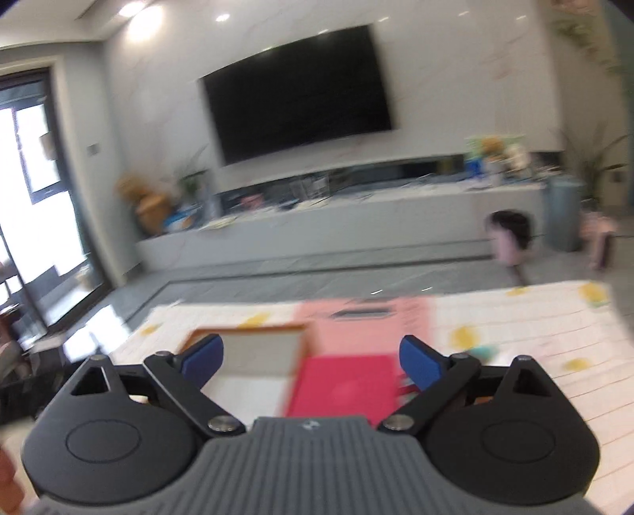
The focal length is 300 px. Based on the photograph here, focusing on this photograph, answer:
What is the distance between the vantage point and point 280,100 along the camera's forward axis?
5.280 ft

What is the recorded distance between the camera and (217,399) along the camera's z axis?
45.4cm

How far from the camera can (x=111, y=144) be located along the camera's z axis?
2.076 metres

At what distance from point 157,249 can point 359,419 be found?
2542mm

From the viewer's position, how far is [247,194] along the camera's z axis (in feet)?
6.862

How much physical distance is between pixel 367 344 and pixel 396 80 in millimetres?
1617

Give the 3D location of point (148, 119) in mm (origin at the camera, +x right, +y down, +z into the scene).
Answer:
(-1352, -1216, 1964)

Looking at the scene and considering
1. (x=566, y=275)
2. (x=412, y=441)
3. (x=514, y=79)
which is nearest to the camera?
(x=412, y=441)

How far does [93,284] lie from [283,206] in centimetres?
197.6

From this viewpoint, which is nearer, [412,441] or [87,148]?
[412,441]

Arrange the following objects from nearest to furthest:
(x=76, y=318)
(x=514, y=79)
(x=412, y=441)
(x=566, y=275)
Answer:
1. (x=412, y=441)
2. (x=566, y=275)
3. (x=514, y=79)
4. (x=76, y=318)

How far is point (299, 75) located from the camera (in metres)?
1.503

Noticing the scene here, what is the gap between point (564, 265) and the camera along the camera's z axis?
1107mm

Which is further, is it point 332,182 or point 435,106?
point 332,182

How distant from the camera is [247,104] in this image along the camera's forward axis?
166.3 centimetres

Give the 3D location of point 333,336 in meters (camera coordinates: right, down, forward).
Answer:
(0.038, 0.127, 0.539)

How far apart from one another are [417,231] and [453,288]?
49.9cm

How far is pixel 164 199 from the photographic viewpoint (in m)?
2.185

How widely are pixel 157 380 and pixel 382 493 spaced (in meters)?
0.071

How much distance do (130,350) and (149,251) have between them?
192.8cm

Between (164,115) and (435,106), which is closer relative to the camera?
(435,106)

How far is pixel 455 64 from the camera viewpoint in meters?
1.303

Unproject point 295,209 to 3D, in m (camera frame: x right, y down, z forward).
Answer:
(-0.104, -0.357, 1.821)
